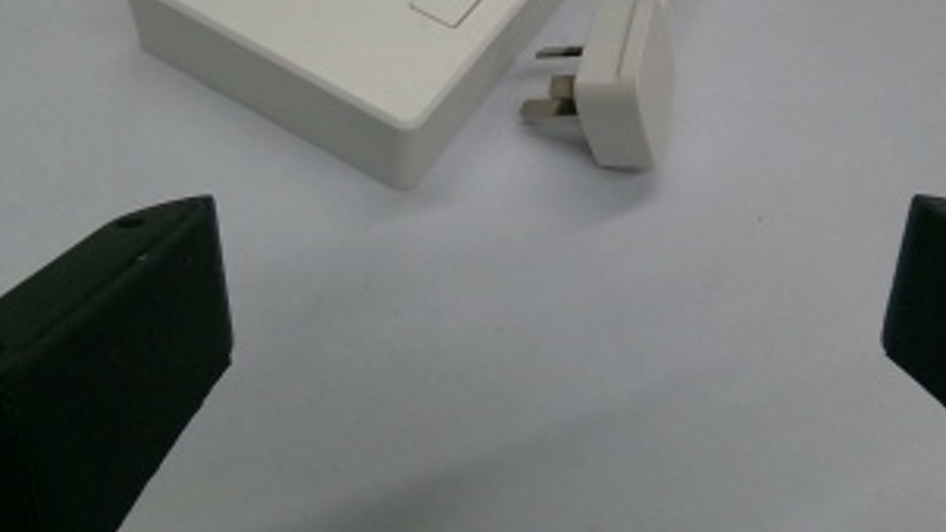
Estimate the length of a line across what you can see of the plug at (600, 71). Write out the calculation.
Real span ≈ 3.9 cm
Endpoints: (592, 153), (608, 3)
Span in the image = √((608 - 592)² + (153 - 3)²) = 151 px
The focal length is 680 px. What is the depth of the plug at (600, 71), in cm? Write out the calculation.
Distance from the camera = focal length × real span / span in the image = 680 × 3.9 / 151 = 17.6 cm
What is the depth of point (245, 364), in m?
0.143
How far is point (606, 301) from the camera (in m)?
0.167
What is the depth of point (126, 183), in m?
0.162
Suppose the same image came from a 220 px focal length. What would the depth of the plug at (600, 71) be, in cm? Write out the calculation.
Distance from the camera = focal length × real span / span in the image = 220 × 3.9 / 151 = 5.7 cm
